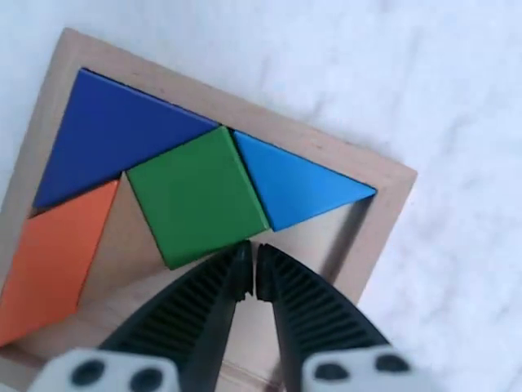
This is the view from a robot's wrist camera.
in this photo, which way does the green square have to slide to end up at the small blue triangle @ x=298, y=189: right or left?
right

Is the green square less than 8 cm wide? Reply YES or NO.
YES

